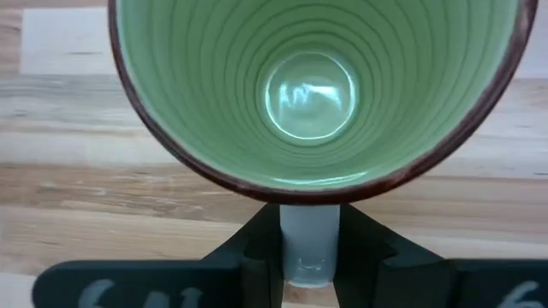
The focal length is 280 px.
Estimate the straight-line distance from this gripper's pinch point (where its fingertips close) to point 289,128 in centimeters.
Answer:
3.8

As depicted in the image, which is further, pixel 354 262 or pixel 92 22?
pixel 92 22

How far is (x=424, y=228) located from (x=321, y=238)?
0.097 meters

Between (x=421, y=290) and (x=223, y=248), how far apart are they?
0.040 meters

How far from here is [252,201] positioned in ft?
0.540

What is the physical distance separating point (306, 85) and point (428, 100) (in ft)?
0.199

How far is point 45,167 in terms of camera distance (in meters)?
0.183

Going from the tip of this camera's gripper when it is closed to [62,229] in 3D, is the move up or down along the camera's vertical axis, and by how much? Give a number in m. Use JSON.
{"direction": "down", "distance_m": 0.029}

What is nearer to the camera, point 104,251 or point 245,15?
point 245,15

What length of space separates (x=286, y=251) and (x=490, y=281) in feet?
0.187

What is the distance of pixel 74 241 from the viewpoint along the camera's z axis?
0.179 metres

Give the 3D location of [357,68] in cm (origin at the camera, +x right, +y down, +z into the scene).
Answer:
(3.5, -3.9, 12.0)

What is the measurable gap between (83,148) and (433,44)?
201 millimetres

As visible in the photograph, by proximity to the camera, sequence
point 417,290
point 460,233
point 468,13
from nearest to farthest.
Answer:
point 417,290
point 468,13
point 460,233

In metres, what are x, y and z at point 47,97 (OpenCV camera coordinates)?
(-0.154, -0.040, 0.184)

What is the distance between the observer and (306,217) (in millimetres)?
83

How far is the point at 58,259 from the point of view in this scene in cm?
18.0

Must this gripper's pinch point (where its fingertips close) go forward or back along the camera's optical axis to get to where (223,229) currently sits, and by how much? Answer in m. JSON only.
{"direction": "forward", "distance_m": 0.057}

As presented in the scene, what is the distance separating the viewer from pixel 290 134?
0.426ft

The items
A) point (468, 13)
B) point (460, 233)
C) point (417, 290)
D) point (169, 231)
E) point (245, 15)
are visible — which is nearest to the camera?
point (417, 290)

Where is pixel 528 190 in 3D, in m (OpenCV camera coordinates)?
(0.134, 0.018, 0.145)

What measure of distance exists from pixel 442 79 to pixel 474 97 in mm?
18

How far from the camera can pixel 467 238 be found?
149 mm

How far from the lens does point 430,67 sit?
3.23 inches

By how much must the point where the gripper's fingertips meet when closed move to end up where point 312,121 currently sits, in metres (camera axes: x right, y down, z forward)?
(0.006, -0.035, 0.020)

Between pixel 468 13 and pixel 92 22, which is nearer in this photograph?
pixel 468 13

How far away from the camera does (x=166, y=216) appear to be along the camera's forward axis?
171 millimetres
